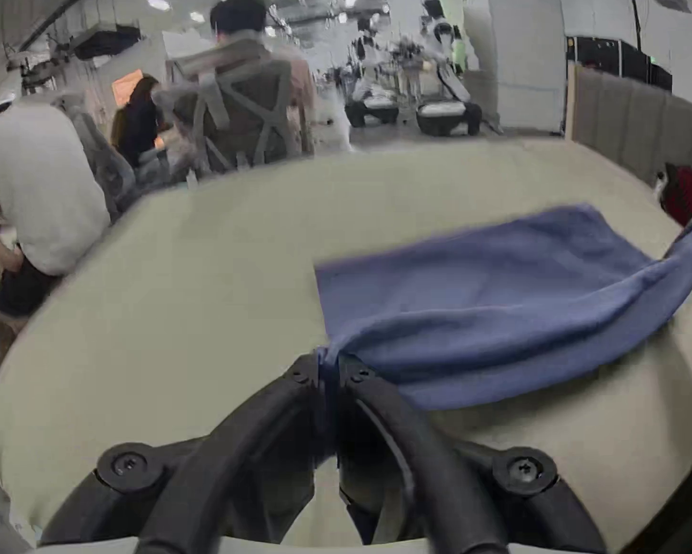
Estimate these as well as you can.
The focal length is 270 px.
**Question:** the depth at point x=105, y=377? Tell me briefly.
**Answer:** 11.8 inches, roughly.

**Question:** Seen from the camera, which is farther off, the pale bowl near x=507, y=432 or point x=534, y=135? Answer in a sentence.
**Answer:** I can't answer that: there isn't a pale bowl in the photo.

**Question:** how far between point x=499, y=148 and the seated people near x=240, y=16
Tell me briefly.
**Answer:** About 40.0 inches apart.

